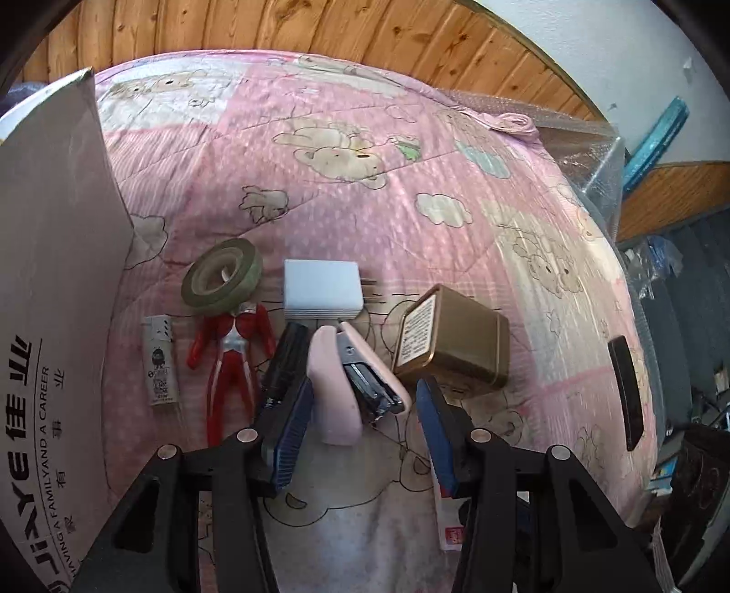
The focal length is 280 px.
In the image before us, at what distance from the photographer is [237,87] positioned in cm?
24.1

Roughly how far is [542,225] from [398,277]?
285mm

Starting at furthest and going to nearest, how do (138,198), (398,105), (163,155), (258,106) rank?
(398,105) → (258,106) → (163,155) → (138,198)

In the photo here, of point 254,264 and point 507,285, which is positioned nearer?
point 254,264

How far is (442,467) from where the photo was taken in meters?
0.076

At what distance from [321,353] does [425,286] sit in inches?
4.00

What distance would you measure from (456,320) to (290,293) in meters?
0.087

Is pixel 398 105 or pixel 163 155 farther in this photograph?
pixel 398 105

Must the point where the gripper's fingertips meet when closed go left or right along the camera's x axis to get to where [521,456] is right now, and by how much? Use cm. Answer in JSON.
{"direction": "right", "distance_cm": 5.0}

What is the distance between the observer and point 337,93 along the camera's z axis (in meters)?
0.298

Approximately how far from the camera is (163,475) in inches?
2.09

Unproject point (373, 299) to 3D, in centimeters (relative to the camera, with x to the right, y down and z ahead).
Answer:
(0.6, -0.6, 17.9)

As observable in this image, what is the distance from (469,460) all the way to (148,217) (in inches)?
8.81

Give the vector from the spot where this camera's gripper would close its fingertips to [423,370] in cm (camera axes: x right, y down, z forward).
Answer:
(2.9, -0.5, 0.1)

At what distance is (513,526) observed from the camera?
0.140 feet

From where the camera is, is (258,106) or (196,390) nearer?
(196,390)

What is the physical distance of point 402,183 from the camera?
24.2 cm

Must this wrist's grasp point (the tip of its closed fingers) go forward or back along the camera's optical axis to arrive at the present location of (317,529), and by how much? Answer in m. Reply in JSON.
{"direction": "back", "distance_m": 0.020}

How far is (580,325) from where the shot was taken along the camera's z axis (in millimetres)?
267

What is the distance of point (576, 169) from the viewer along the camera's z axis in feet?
1.807

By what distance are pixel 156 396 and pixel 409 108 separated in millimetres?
460

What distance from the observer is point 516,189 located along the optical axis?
0.345 metres

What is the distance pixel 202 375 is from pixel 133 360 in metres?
0.043

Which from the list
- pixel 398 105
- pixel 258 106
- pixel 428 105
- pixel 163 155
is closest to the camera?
pixel 163 155

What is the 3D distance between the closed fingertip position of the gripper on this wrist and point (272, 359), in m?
0.047

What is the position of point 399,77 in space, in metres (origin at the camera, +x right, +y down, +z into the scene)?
(0.062, -0.409, 0.368)

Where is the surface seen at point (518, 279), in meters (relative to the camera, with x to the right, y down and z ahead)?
(0.153, -0.029, 0.247)
